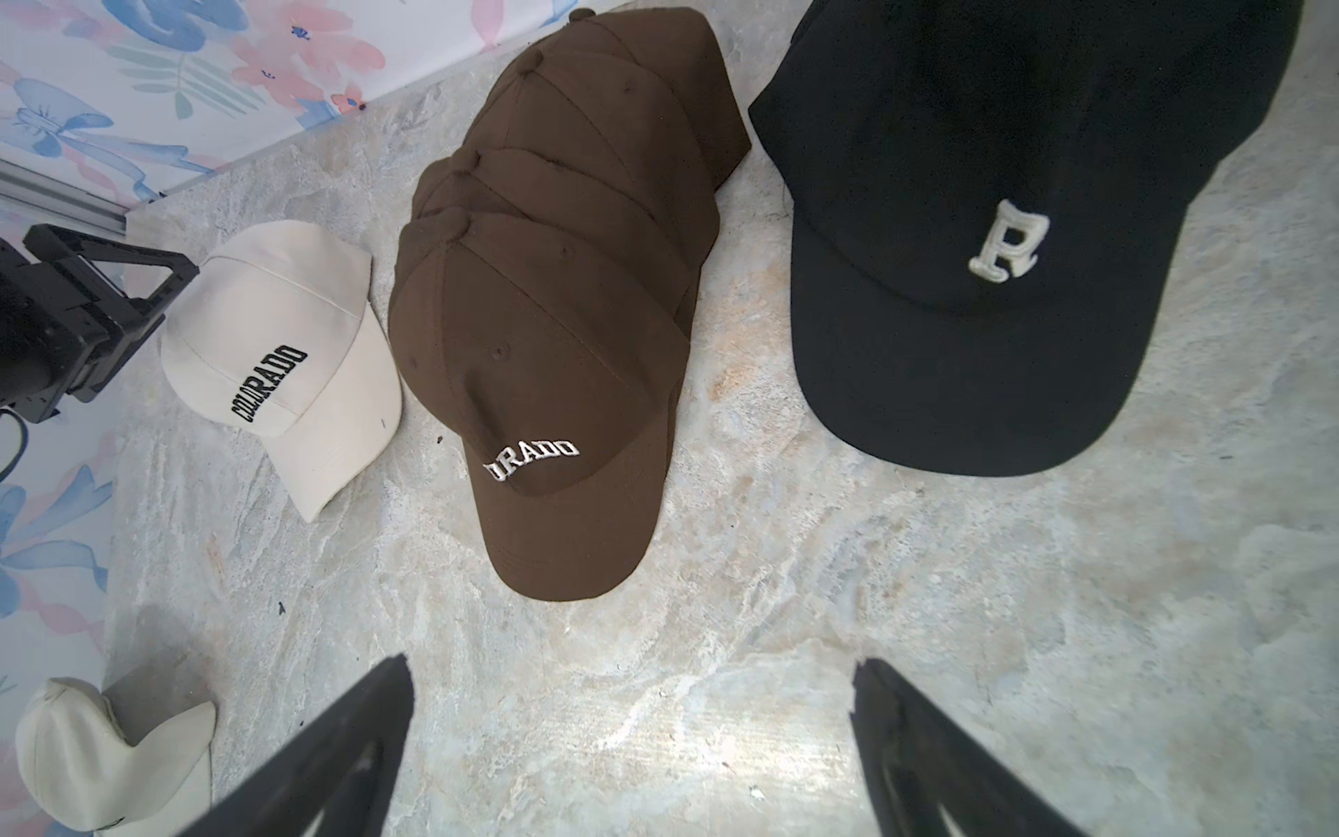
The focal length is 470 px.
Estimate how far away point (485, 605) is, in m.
0.364
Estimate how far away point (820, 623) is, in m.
0.283
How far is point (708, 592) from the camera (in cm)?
30.7
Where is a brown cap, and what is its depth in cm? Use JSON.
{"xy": [560, 234], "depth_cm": 22.5}
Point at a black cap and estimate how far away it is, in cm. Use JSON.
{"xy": [997, 144], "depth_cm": 19.2}
